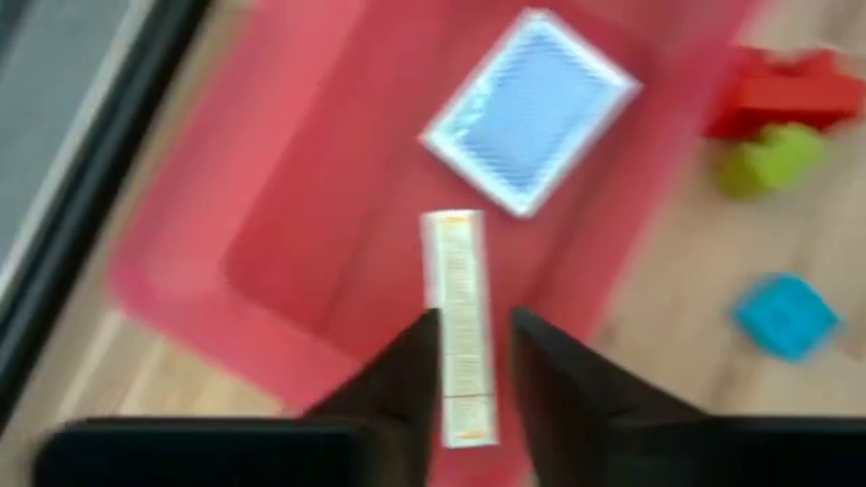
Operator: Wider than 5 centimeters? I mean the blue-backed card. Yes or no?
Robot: yes
